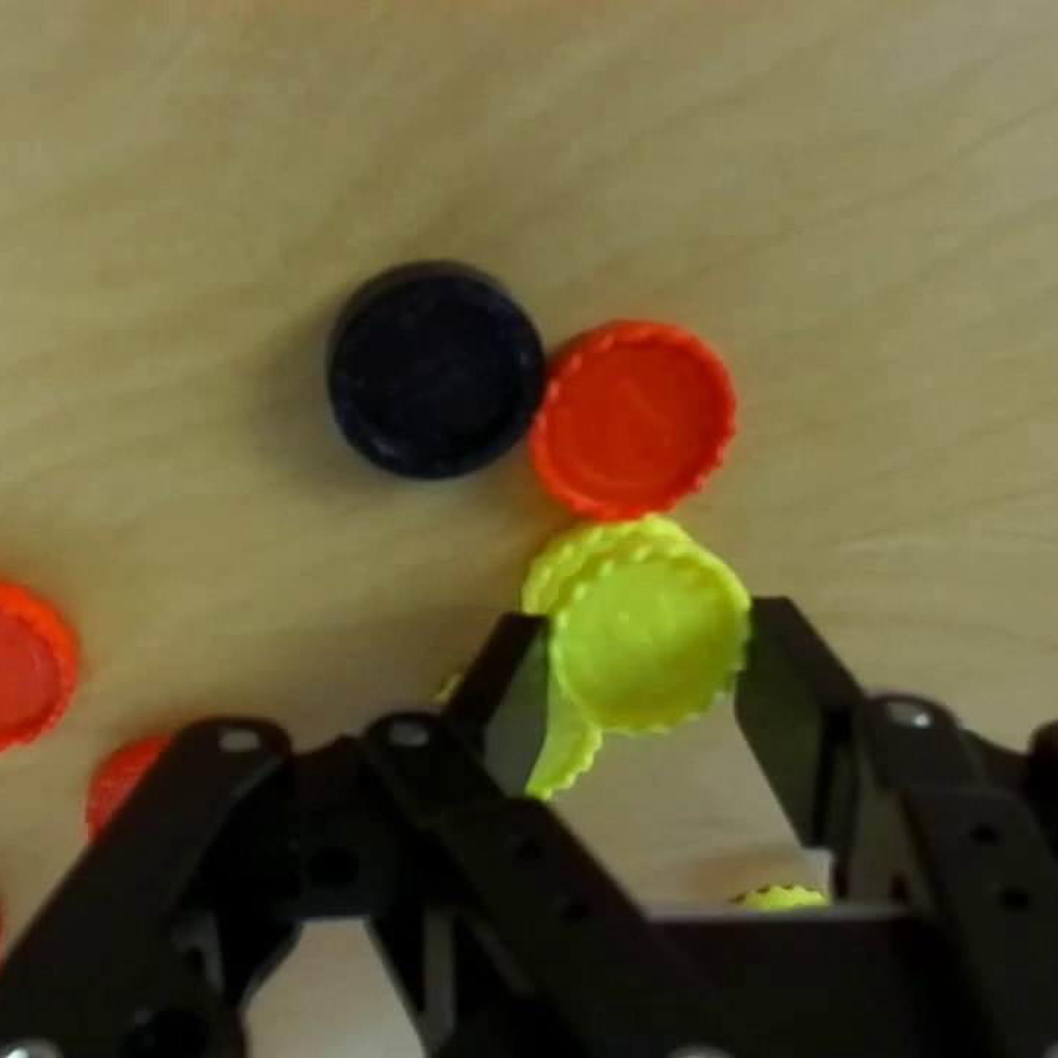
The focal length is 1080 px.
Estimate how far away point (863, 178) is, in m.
0.157
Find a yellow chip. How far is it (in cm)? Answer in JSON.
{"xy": [651, 650], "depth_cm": 17.4}
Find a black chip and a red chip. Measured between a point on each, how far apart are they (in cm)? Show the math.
Black chip: at (437, 372), depth ≈ 15.6 cm
Red chip: at (632, 420), depth ≈ 16.8 cm
Offset in the image plane ≈ 3.1 cm
Depth offset = 16.8 - 15.6 = 1.2 cm
Distance = sqrt(offset in the image plane^2 + depth offset^2) = sqrt(3.1^2 + 1.2^2) = 3.3 cm
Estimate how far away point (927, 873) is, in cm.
8.9
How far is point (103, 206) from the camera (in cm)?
14.2
